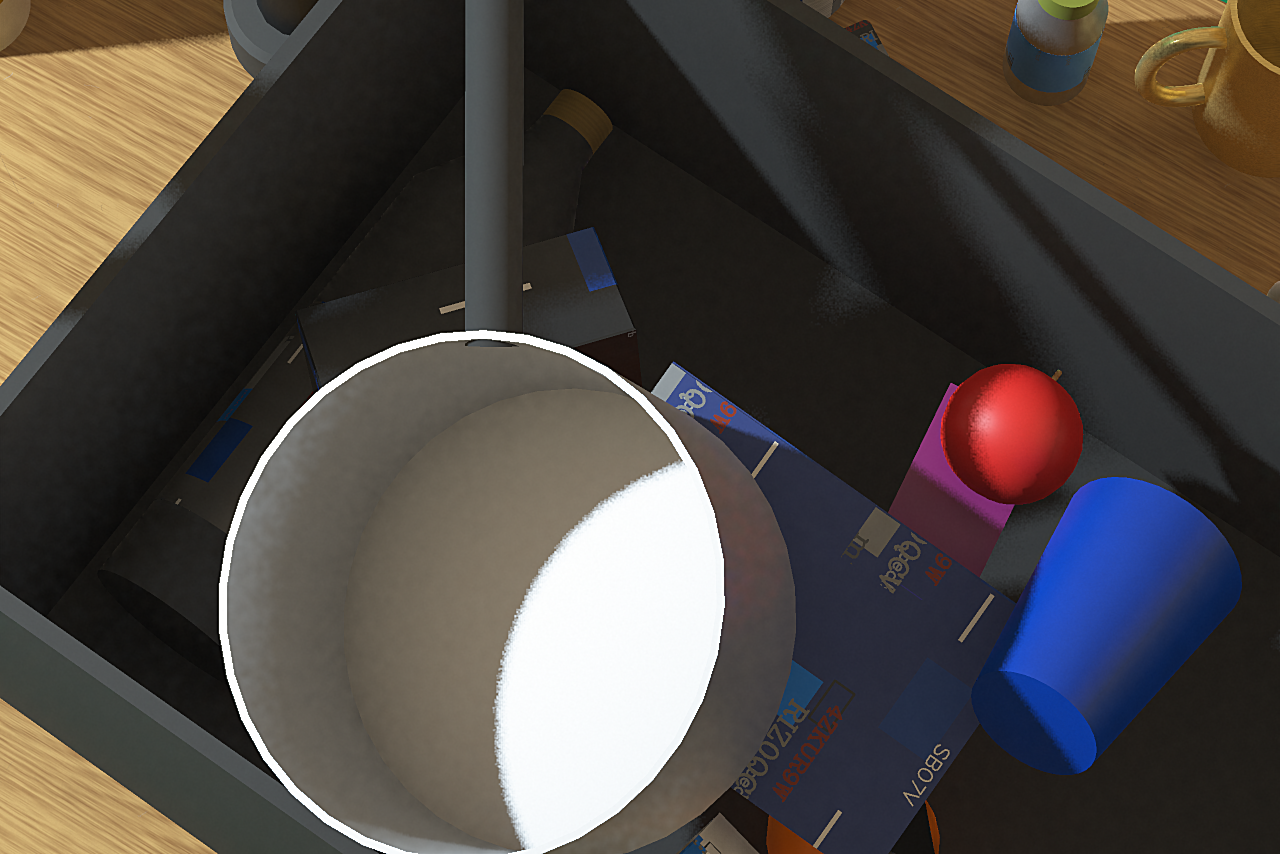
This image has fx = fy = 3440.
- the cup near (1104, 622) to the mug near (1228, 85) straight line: 0.37 m
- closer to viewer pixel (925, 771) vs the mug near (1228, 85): pixel (925, 771)
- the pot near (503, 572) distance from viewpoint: 1.39 m
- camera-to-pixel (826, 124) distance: 1.50 m
